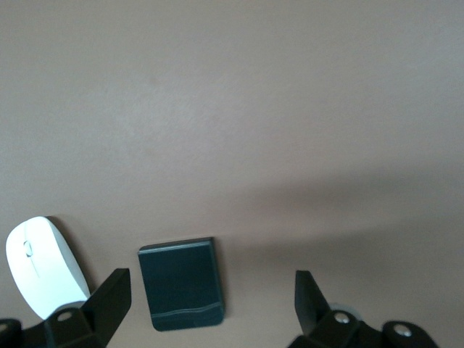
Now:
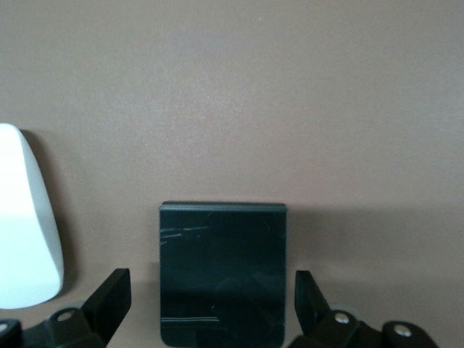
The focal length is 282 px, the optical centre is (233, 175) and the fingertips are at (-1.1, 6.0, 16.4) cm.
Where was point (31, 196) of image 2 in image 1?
[63, 258]
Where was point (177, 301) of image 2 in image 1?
[158, 304]
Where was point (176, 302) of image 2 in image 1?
[158, 305]
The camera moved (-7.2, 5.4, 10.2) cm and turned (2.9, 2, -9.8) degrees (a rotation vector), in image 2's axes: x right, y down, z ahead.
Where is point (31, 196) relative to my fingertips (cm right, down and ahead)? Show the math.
Match in image 1: (63, 258)
Lens distortion: small
Corrected for the turn = (63, 258) rotated by (-2.9, -2, 9.8) degrees = (33, 243)
Parallax in y = 243 − 196 = 47 px
Pixels from centre = 243 − 175 = 68 px
Depth = (focal length × move down − pixels from centre × move ahead) / parallax = (282 × 5.4 − 68 × 10.2) / 47 = (1522.8 − 693.6) / 47 = 829.2 / 47 = 17.6 cm
Right of the camera ≈ -12.8 cm
Down from the camera ≈ 1.4 cm
Offset = (right, down, depth) − fingertips = (-12.8, 1.4, 17.6) − (-1.1, 6.0, 16.4) = (-11.7, -4.6, 1.2) cm
Between the fingers? no
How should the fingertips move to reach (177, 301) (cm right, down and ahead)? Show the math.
Match in image 1: (158, 304)
Lens distortion: small
Corrected for the turn = (158, 304) rotated by (-2.9, -2, 9.8) degrees = (123, 307)
Parallax in x = 123 − 177 = -54 px
Pixels from centre = 123 − 233 = -110 px
Depth = (focal length × move right − pixels from centre × move ahead) / parallax = (282 × (-7.2) − (-110) × 10.2) / (-54) = (-2030.4 − (-1122)) / (-54) = -908.4 / (-54) = 16.8 cm
Right of the camera = (x − centre x) × depth / focal length = (177 − 233) × 16.8 / 282 = -3.3 cm
Down from the camera = (y − centre y) × depth / focal length = (301 − 175) × 16.8 / 282 = 7.5 cm
Offset = (right, down, depth) − fingertips = (-3.3, 7.5, 16.8) − (-1.1, 6.0, 16.4) = (-2.2, 1.5, 0.4) cm
Between the fingers? maybe
